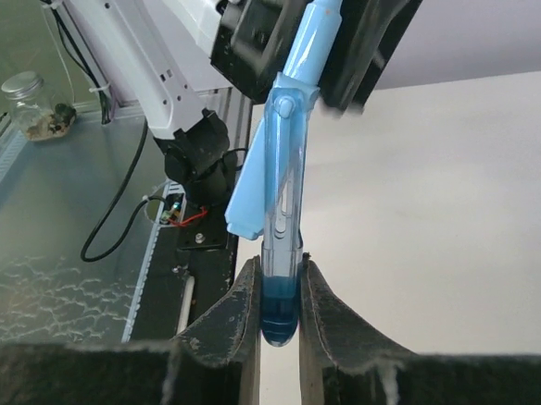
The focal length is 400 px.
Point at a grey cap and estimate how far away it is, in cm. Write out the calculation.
Position in the image: (25, 82)
Opposite edges: (5, 95), (38, 74)
Apparent span = √((38 - 5)² + (95 - 74)²) = 39 px
Physical span ≈ 6.9 cm
Depth = focal length · physical span / apparent span = 400 · 6.9 / 39 = 70.8 cm
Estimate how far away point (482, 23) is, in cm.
70.8
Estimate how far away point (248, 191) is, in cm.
11.9
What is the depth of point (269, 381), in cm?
43.1
